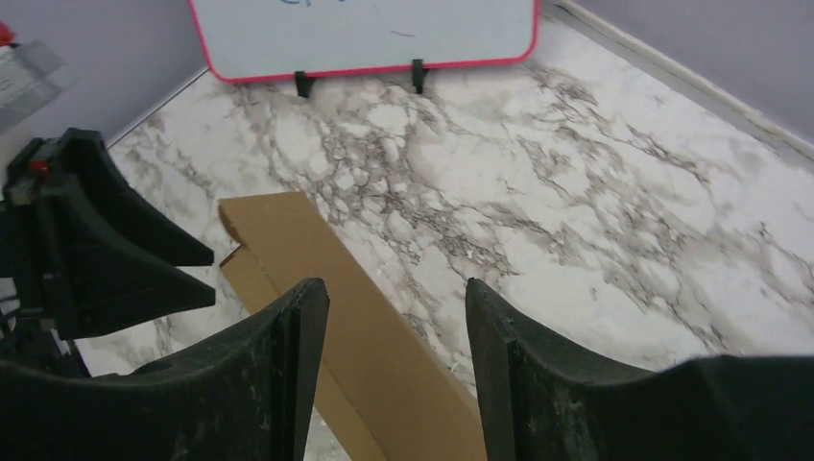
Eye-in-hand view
Is the cardboard at <396, 407> less than 0.2 metres from where the fingers end? (Y/N) Answer: Y
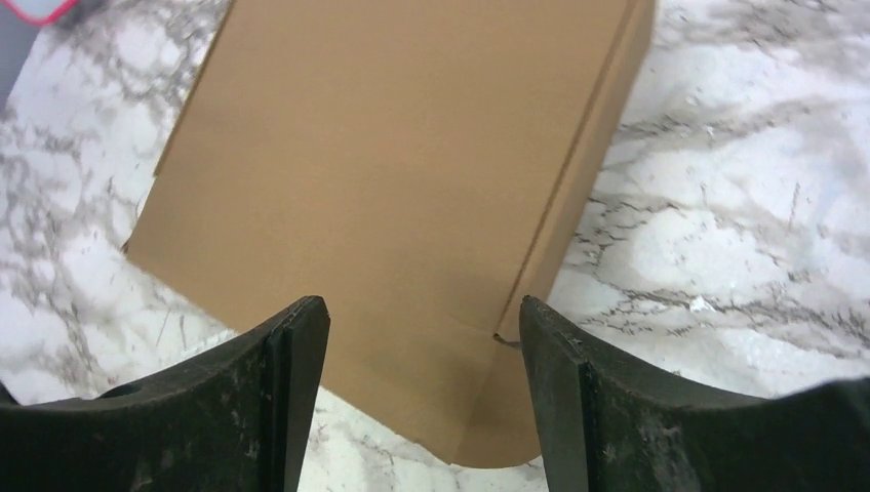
Is the cardboard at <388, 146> less than 0.26 metres from where the fingers end? (Y/N) Answer: Y
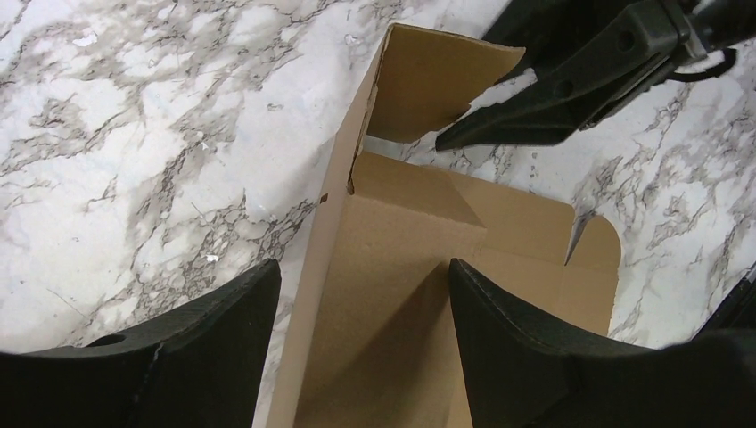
Is the box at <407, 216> less than 0.049 metres from where the fingers end? (Y/N) Answer: Y
